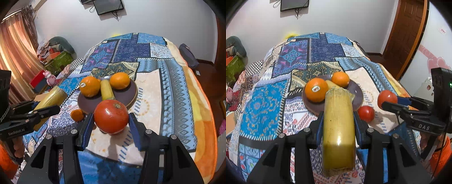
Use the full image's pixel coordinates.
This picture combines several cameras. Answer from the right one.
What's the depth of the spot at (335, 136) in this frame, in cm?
7.6 cm
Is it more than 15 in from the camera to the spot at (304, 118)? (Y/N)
N
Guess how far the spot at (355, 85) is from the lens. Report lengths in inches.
12.3 in
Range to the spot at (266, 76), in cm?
31.4 cm
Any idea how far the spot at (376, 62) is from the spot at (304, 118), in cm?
196.3 cm
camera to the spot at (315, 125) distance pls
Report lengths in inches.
3.4 in
